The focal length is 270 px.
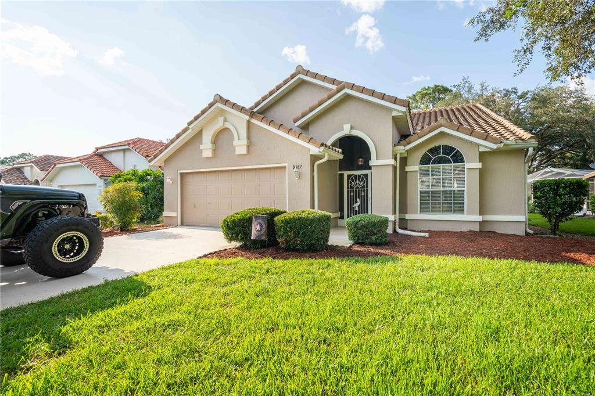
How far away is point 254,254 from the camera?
6910 mm

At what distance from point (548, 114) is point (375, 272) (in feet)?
77.8

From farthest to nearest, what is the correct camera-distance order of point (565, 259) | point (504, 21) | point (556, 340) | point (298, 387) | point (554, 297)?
1. point (504, 21)
2. point (565, 259)
3. point (554, 297)
4. point (556, 340)
5. point (298, 387)

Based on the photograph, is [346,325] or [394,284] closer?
[346,325]

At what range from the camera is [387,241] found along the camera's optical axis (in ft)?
26.8

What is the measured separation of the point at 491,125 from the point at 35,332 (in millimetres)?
14243

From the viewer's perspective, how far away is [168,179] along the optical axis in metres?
13.2

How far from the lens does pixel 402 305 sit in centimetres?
371

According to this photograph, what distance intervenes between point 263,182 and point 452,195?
742cm

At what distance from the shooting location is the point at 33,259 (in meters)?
4.68

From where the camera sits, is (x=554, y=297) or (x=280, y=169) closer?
(x=554, y=297)

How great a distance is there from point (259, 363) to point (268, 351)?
19 cm

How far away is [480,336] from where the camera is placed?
2.95 meters

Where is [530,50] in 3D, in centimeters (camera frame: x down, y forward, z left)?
(-499, 916, -789)

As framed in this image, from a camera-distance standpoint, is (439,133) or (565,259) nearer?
(565,259)

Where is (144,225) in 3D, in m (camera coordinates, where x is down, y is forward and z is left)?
(1.46, 14.56, 8.26)

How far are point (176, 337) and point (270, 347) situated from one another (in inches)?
42.0

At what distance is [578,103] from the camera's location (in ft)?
64.4

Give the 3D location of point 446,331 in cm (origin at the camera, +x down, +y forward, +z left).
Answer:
(151, 304, -168)

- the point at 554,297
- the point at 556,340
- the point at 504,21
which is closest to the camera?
the point at 556,340

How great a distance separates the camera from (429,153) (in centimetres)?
1067

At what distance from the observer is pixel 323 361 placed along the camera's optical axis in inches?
100

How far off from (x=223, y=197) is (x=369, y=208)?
6378 millimetres
